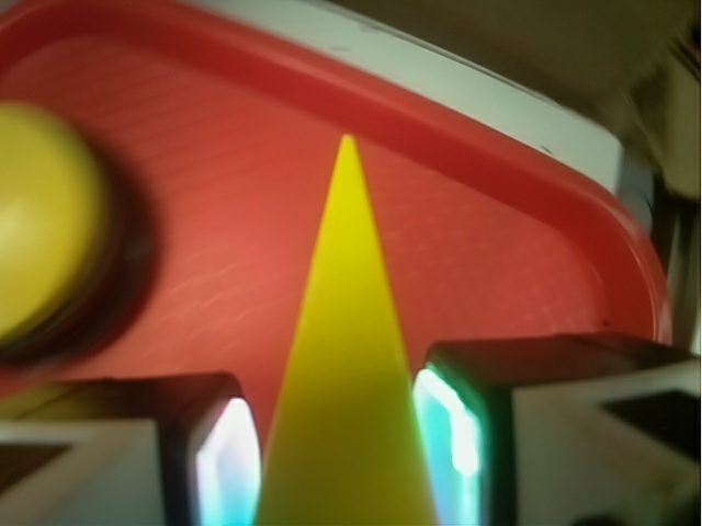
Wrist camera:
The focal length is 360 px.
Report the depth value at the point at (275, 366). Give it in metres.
around 0.123 m
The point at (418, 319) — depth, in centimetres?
around 13.2 cm
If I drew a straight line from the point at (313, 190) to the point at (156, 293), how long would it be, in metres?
around 0.067 m
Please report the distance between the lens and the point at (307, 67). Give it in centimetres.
around 12.8 cm
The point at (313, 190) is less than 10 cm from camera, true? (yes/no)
no
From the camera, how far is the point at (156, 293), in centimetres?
around 12.3 cm
